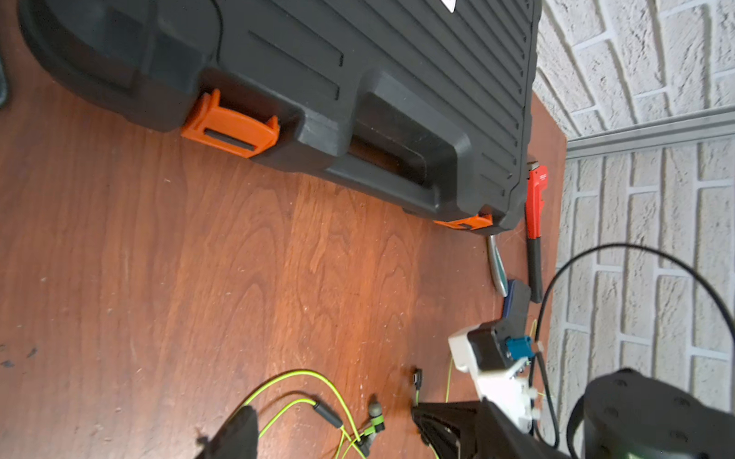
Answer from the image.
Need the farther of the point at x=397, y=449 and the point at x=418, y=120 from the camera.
The point at x=397, y=449

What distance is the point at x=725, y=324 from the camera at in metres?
0.488 meters

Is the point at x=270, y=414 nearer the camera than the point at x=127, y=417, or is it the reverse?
The point at x=127, y=417

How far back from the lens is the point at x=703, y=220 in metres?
0.530 meters

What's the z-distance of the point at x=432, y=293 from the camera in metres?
0.344 meters

